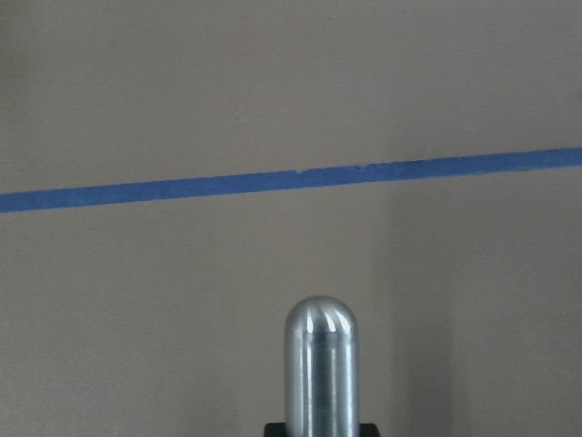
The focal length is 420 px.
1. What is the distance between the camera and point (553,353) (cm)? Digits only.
23.1
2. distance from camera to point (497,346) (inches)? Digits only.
9.0
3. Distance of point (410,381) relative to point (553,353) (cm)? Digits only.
8.1
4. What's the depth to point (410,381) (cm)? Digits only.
22.9
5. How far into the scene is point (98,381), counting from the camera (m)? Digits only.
0.225
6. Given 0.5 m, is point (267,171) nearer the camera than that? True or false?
True
